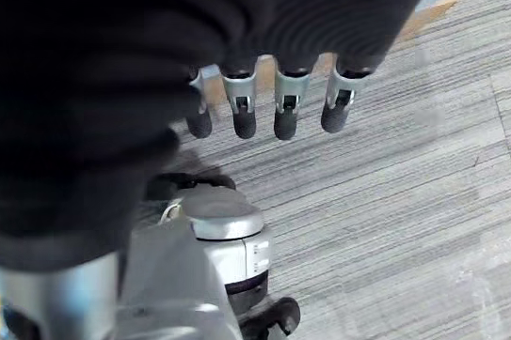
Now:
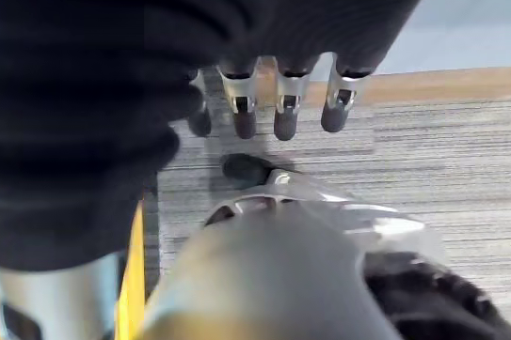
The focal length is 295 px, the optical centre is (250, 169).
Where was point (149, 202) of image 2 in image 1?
hidden
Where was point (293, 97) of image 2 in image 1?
on the gripper
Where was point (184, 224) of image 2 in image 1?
hidden
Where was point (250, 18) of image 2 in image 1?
on the gripper
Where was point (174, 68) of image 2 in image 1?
on the gripper
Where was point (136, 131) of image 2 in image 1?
on the gripper
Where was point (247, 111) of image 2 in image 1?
on the gripper
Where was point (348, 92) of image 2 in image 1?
on the gripper
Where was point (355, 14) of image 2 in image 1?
on the gripper
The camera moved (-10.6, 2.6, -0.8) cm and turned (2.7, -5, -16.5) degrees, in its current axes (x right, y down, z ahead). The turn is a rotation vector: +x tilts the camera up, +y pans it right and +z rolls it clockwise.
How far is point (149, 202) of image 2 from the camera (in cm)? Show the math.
In image 1: hidden, so can't triangulate
Depth by eye ≈ 61.6 cm
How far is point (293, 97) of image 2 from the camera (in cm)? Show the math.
In image 1: it moves with the camera, so can't triangulate
Depth by eye ≈ 15.6 cm
